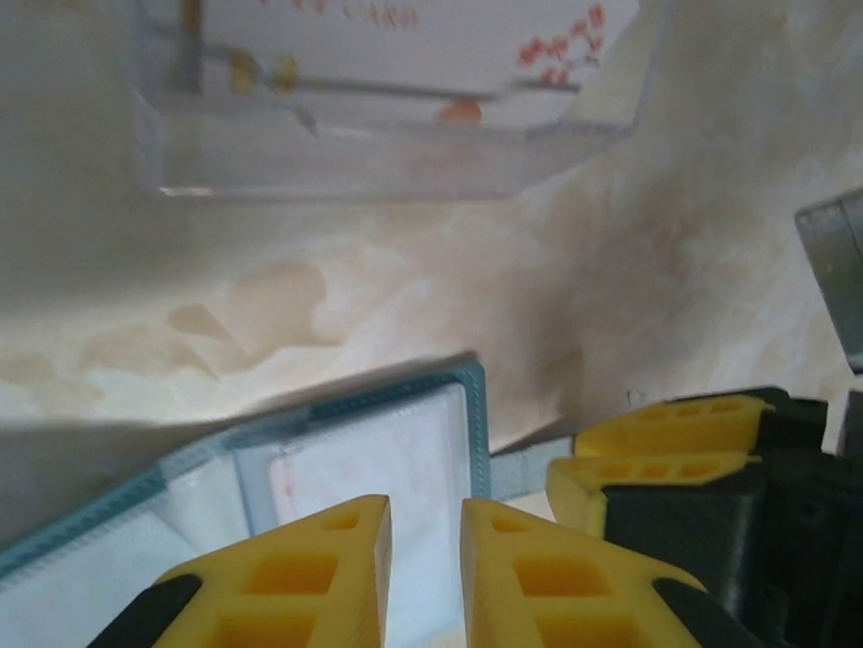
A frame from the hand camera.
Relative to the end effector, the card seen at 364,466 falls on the left.
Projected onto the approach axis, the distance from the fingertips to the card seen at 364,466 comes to 2.0 in.
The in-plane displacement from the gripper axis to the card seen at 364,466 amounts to 0.7 in left and 1.2 in down.
